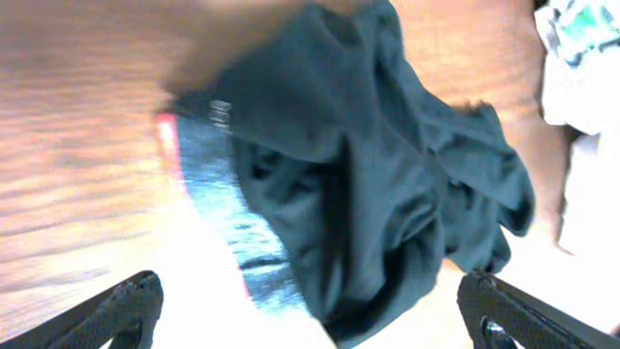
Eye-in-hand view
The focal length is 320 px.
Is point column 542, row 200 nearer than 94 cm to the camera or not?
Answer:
yep
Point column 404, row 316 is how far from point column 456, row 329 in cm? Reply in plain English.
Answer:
Roughly 7.9 cm in a straight line.
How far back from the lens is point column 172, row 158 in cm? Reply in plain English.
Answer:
The depth is 21.4 cm.
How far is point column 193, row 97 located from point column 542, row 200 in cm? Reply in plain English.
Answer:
Around 43.5 cm, point to point.
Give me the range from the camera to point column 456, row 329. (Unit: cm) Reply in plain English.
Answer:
That's 33.7 cm.
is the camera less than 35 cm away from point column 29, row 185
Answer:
yep
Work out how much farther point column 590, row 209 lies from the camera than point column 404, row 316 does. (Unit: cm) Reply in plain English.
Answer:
by 11.5 cm
